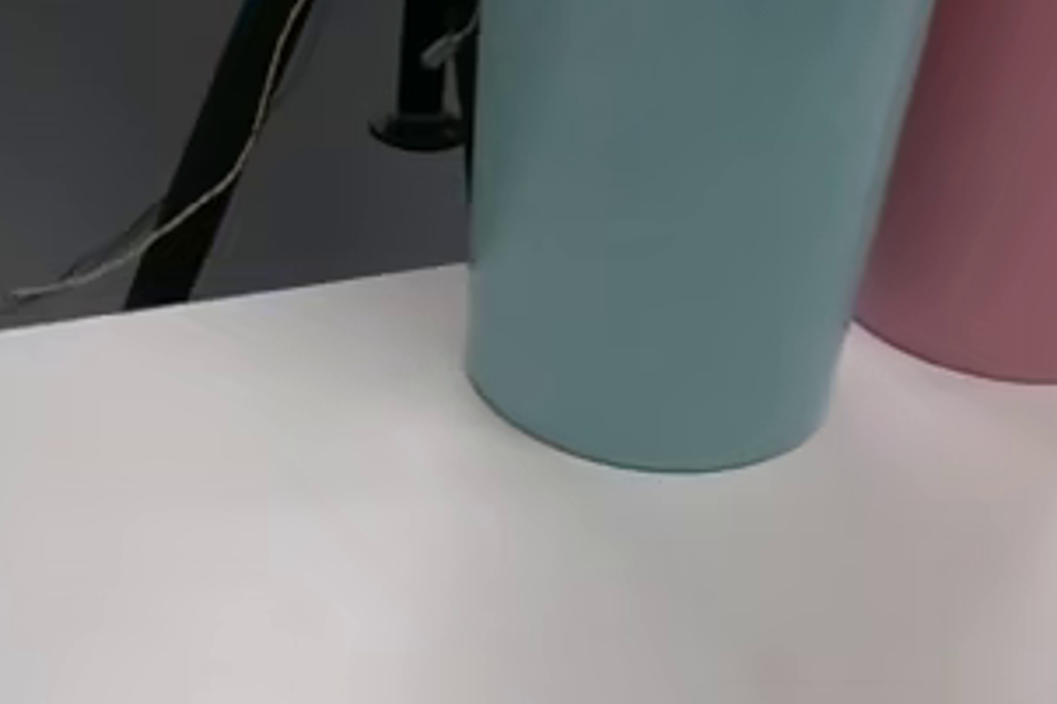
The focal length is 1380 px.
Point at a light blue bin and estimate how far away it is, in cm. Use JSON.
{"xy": [698, 43], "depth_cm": 40.8}
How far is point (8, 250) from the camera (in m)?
2.201
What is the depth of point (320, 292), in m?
0.576
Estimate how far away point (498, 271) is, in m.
0.489
